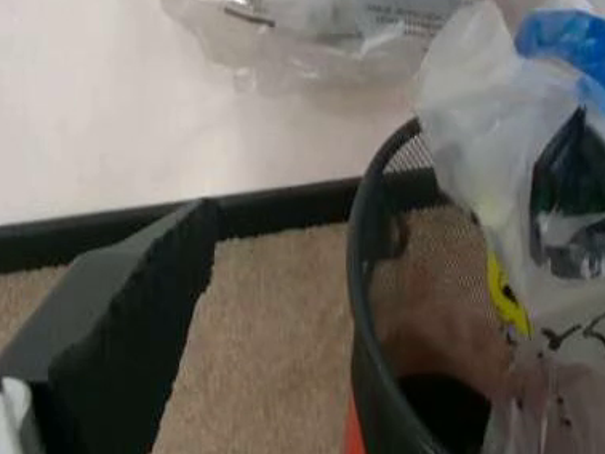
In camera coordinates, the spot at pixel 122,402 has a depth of 9.1 centimetres.
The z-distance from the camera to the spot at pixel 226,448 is 50.5 centimetres.
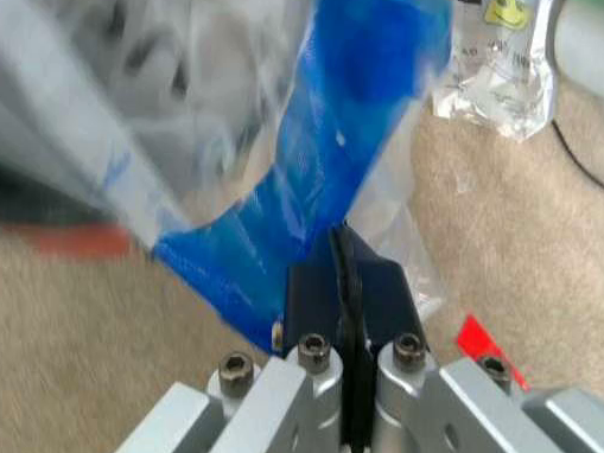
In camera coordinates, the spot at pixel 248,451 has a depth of 6.2 centimetres.
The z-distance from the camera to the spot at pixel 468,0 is 70.2 centimetres.
